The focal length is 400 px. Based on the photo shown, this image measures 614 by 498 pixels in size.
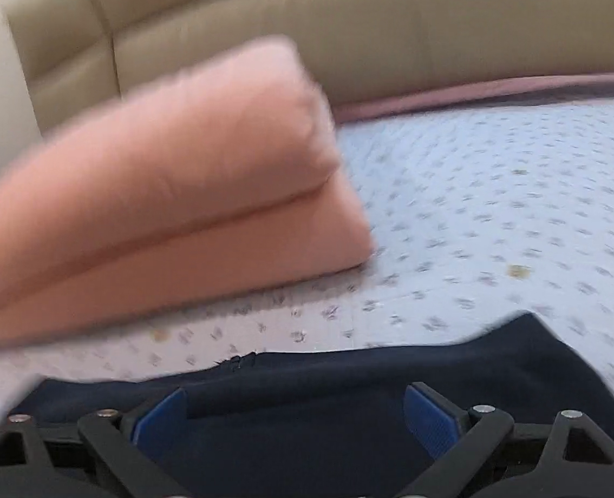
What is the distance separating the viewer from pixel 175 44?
854 millimetres

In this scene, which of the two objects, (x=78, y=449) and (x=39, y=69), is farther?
(x=39, y=69)

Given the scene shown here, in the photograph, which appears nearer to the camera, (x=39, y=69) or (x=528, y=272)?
(x=528, y=272)

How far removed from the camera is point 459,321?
33.5 cm

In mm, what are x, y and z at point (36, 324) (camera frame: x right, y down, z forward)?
(-393, 99, 486)

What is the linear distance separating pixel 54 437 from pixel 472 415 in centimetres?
10.3

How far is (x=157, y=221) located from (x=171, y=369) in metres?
0.163

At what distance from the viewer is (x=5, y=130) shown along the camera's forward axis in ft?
3.798

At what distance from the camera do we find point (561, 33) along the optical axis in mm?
783

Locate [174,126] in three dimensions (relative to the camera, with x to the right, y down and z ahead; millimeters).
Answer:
(-145, -140, 420)

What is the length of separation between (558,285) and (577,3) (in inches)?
37.58

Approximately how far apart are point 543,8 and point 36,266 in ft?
3.926

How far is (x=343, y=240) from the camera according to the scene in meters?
0.437

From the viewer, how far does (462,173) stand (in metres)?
0.569

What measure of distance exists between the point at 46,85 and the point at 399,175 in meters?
0.955

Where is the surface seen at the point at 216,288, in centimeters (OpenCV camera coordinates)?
(-10.5, 4.5, 45.8)

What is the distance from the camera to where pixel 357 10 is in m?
0.811

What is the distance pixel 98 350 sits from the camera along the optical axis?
43.7 cm

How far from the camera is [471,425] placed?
3.49 inches

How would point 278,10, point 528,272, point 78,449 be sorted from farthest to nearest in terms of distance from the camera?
point 278,10
point 528,272
point 78,449

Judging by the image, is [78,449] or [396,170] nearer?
[78,449]

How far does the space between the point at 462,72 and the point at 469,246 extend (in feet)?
2.001

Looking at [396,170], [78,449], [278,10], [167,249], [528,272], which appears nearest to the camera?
[78,449]
